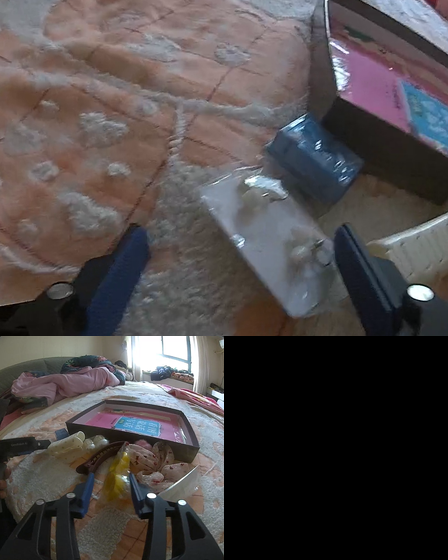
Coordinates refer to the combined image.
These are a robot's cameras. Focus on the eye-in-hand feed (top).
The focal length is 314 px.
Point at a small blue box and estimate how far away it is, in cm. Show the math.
Pixel: (315, 159)
Edges: (280, 130), (348, 190)
Span in pixels = √((348 - 280)² + (190 - 130)²) = 91 px
Actual span ≈ 4.2 cm
Depth = focal length · actual span / span in pixels = 314 · 4.2 / 91 = 14.5 cm
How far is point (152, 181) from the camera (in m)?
0.131
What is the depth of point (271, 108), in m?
0.187
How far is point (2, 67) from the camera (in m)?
0.136
